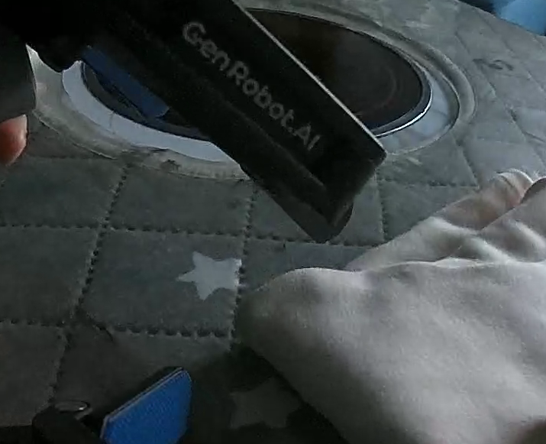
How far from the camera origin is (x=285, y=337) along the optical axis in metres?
0.156

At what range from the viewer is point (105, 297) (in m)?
0.191

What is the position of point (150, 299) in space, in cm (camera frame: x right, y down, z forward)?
(-4.3, 2.6, 19.1)

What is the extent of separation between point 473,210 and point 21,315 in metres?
0.179

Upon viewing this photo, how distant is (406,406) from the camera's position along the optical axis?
136 millimetres

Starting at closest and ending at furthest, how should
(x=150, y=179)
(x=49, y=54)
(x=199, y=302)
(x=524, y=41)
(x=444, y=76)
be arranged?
1. (x=49, y=54)
2. (x=199, y=302)
3. (x=150, y=179)
4. (x=444, y=76)
5. (x=524, y=41)

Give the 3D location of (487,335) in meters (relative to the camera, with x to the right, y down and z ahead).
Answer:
(0.063, 0.034, 0.157)

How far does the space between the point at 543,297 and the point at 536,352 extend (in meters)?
0.025

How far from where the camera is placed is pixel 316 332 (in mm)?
154

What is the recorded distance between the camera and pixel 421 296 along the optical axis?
166 millimetres

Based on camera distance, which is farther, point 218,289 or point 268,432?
point 218,289

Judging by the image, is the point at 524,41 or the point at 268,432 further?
the point at 524,41

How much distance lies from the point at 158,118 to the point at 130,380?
17.1 cm

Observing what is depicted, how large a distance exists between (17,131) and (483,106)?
0.986 feet

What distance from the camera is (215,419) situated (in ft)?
0.514

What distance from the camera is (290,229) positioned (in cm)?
22.7

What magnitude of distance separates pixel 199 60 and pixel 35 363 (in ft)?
0.384

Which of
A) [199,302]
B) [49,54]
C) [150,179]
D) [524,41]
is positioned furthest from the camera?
[524,41]

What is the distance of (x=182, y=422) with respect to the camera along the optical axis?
0.399ft

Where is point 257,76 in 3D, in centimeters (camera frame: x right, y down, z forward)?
(-0.3, -2.6, 10.1)

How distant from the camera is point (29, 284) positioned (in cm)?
19.3

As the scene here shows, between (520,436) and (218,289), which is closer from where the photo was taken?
(520,436)
